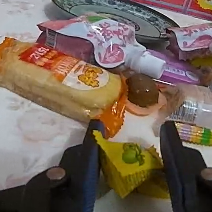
Is pixel [61, 77] farther from the camera than the small yellow snack packet near [130, 163]? True or false?
True
depth from camera for the rainbow candy strip near [201, 134]
Use centimeters. Leave out the unit.
15.1
Give the range difference of pixel [112, 5] relative to pixel [2, 147]. Use centimeters. Leave out the unit.
24.6
distance from camera to the brown sweet near [143, 90]? Use centimeters. Leave out the unit.
16.6
How much distance separates the camera from pixel [69, 104]? Use centimeters. Leave out the unit.
13.5
How much distance separates the camera from pixel [200, 109]? Use centimeters. Leave out the unit.
15.0
Distance from the small yellow snack packet near [130, 163] to pixel [69, 104]? Use centimeters. Leave out the unit.
5.3
Depth of pixel [72, 122] from the viewer? Use centimeters. Leave out the unit.
14.1
